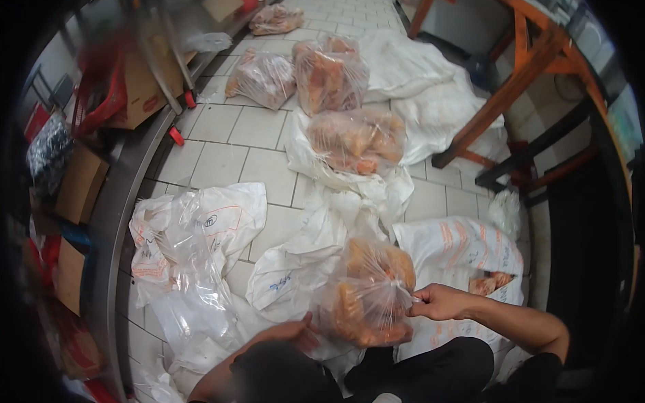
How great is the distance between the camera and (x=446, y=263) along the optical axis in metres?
0.636

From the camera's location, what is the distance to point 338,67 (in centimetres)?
61.2

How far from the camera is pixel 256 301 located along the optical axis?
1.708ft

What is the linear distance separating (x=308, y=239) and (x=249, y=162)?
359 mm

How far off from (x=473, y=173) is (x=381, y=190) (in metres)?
0.637

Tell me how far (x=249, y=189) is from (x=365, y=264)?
0.438 m

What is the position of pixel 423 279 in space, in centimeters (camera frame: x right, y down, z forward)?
(32.8, 25.8, 59.8)

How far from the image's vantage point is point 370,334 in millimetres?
373

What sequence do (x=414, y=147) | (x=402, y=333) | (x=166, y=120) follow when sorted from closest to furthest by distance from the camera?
(x=402, y=333), (x=166, y=120), (x=414, y=147)

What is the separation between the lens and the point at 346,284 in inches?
16.36

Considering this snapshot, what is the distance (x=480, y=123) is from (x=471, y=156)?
0.215 metres

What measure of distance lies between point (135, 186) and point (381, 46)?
1.200 meters

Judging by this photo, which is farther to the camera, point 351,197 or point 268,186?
point 268,186

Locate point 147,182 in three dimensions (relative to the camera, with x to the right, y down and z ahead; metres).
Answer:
(-0.715, -0.072, 0.634)

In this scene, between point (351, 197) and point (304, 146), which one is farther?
point (304, 146)

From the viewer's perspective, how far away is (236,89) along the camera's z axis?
748 mm

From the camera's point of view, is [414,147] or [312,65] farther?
[414,147]

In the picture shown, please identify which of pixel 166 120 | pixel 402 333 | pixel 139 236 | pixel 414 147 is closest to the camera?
pixel 402 333

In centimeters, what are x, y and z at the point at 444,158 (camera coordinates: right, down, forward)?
(51.3, -18.1, 76.5)

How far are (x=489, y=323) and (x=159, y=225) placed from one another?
92.3cm

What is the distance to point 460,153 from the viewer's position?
709 mm

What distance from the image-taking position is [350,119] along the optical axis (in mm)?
640

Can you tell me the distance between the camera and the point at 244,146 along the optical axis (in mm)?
752
